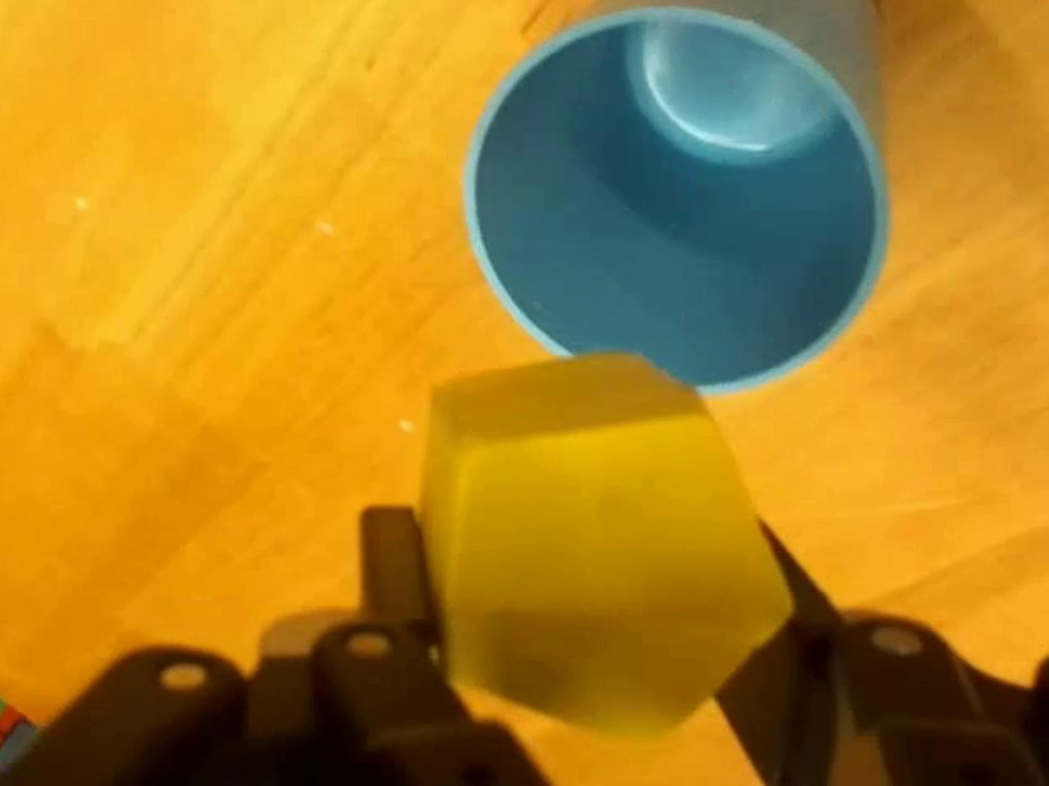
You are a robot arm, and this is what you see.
(1) What's the yellow block seen at (612, 596)'s width, in cm? Round it. Number only.
Solution: 4
